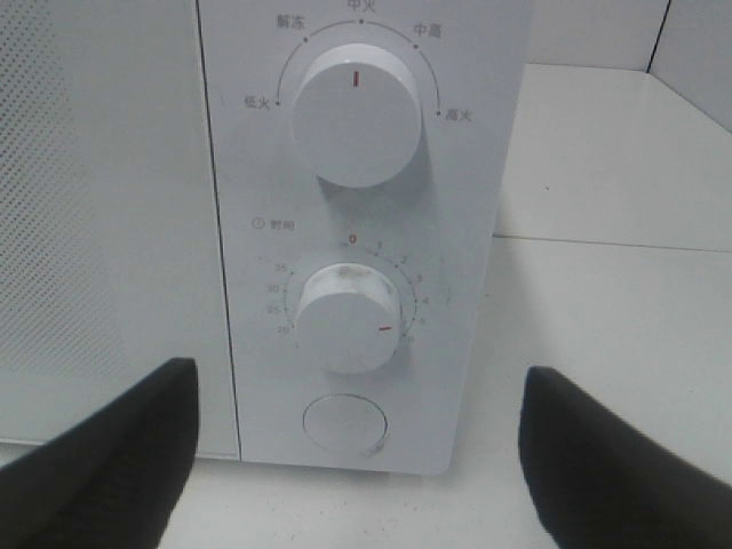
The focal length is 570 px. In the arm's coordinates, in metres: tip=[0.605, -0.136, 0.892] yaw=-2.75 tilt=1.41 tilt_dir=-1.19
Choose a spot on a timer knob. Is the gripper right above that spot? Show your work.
Timer knob: pixel (345, 317)
Where the gripper would land: below the picture
Error right in the picture ≈ -0.004 m
Error up in the picture ≈ 0.067 m
Picture right, in the arm's axes = (cos(yaw), sin(yaw)) = (cos(-2.75), sin(-2.75)) = (-0.924, -0.382)
Picture up, in the arm's axes = (-sin(yaw), cos(yaw)) = (0.382, -0.924)
Move = error right * picture right + error up * picture up = -0.004 * (-0.924, -0.382) + 0.067 * (0.382, -0.924) = (0.029, -0.060) m
New position = tip + move = (0.605, -0.136) + (0.029, -0.060) = (0.634, -0.196) m
Length of the move = sqrt(0.029^2 + (-0.060)^2) = 0.067 m
Lined up (within 0.02 m)? 0.067 >= 0.02, so no
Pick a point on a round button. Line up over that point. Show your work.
Round button: pixel (344, 422)
Where the gripper would land: below the picture
Error right in the picture ≈ 0.000 m
Error up in the picture ≈ 0.086 m
Picture right, in the arm's axes = (cos(yaw), sin(yaw)) = (cos(-2.75), sin(-2.75)) = (-0.924, -0.382)
Picture up, in the arm's axes = (-sin(yaw), cos(yaw)) = (0.382, -0.924)
Move = error right * picture right + error up * picture up = 0.000 * (-0.924, -0.382) + 0.086 * (0.382, -0.924) = (0.033, -0.079) m
New position = tip + move = (0.605, -0.136) + (0.033, -0.079) = (0.638, -0.215) m
Length of the move = sqrt(0.033^2 + (-0.079)^2) = 0.086 m
Lined up before moving (within 0.02 m)? 0.086 >= 0.02, so no
